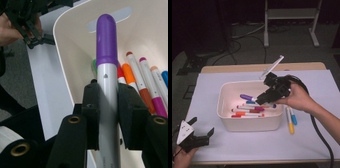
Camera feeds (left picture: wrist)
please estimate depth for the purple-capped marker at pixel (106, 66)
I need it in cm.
10.6 cm
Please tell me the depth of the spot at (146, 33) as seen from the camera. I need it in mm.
294 mm
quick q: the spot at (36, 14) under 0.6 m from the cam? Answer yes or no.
yes
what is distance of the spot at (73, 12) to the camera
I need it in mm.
223 mm
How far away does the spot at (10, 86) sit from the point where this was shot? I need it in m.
1.214 m
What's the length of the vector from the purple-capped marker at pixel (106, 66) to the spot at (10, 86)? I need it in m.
1.253 m
